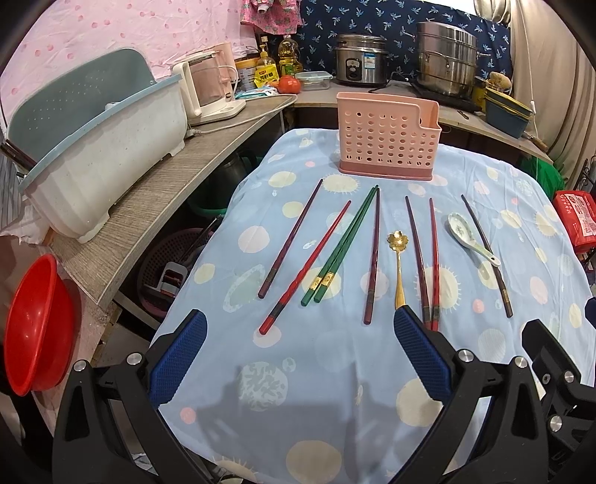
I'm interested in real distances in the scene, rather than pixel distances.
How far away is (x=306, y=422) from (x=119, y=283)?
276mm

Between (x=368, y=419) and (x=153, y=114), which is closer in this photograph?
(x=368, y=419)

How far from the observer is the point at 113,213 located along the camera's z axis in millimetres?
322

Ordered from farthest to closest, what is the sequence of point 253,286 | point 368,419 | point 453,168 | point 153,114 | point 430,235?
point 453,168
point 153,114
point 430,235
point 253,286
point 368,419

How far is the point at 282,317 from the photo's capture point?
23.8 cm

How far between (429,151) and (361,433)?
16.66 inches

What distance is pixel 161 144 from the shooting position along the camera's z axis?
1.229 feet

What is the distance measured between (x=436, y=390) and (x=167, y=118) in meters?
0.53

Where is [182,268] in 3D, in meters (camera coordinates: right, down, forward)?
(-0.332, 0.077, 0.595)

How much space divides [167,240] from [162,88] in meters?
0.45

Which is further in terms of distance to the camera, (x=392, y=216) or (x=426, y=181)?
(x=426, y=181)

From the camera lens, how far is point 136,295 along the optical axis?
48.9 centimetres

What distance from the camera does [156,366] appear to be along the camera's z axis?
6.2 centimetres

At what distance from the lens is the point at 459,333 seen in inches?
7.59

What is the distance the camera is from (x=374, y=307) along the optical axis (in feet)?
0.77

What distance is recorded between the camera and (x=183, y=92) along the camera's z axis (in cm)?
43.9

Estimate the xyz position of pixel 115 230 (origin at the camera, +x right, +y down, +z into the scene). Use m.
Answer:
(-0.299, -0.018, 0.287)
